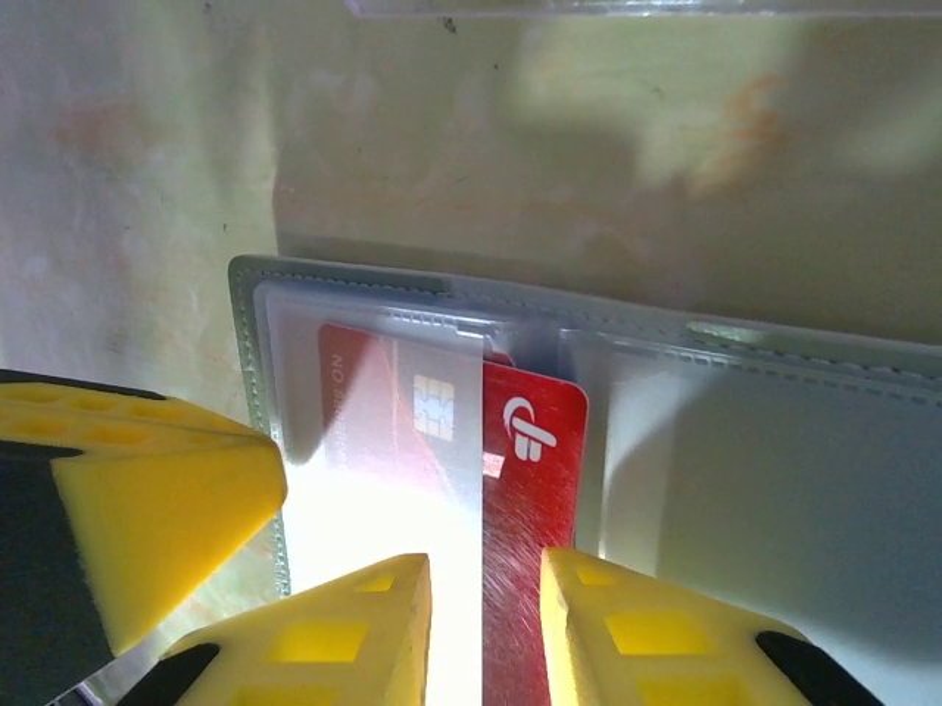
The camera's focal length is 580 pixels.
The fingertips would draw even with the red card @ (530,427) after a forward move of 0.8 centimeters.
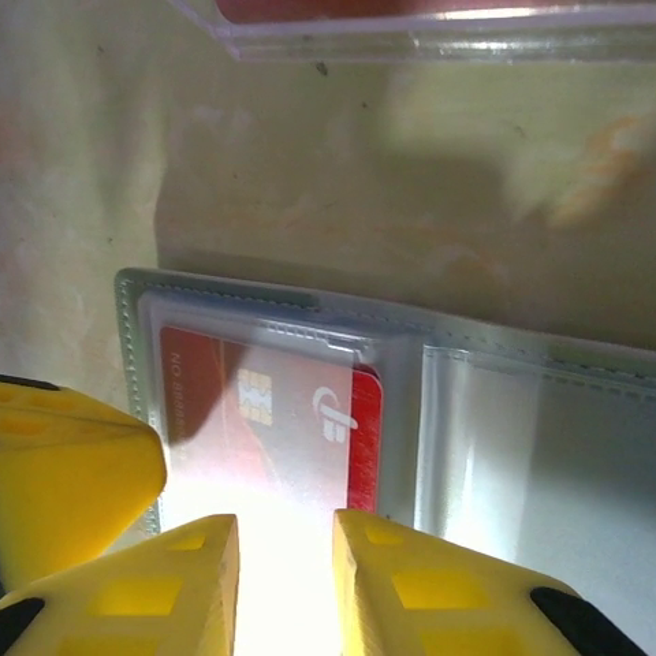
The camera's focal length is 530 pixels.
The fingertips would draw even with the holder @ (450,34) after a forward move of 2.2 centimeters.
